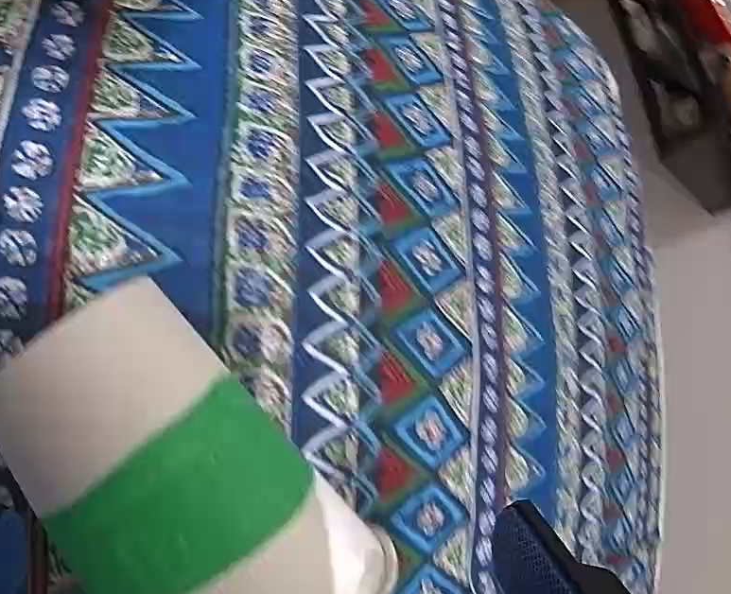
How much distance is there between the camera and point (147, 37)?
18.5 centimetres

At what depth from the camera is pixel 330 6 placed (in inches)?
10.03

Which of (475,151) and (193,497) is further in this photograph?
(475,151)

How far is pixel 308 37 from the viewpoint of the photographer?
0.784 ft

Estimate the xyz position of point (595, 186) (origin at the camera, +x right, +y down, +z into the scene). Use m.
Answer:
(0.176, -0.084, 0.410)

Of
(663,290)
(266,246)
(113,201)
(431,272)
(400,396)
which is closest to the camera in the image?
(113,201)

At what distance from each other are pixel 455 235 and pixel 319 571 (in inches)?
7.58

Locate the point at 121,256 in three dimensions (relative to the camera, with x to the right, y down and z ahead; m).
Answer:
(-0.073, -0.013, 0.164)

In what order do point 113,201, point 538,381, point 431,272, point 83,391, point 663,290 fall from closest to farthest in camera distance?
point 83,391 < point 113,201 < point 431,272 < point 538,381 < point 663,290

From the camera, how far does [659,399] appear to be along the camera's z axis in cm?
42.8

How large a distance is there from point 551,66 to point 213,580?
1.398ft

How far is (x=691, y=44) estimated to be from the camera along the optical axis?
763mm

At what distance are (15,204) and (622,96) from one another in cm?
131.6

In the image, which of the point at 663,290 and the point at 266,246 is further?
the point at 663,290

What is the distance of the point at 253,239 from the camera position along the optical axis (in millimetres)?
196

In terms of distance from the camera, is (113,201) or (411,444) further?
(411,444)

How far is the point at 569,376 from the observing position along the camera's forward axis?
1.071ft

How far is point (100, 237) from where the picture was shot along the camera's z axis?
16.1 centimetres

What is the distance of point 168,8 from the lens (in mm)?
194

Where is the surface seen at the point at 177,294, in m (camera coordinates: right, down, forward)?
(-0.058, -0.001, 0.174)

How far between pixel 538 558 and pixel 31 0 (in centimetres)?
21.7

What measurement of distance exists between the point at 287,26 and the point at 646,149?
1.115 m

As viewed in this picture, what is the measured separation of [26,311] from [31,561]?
71 mm
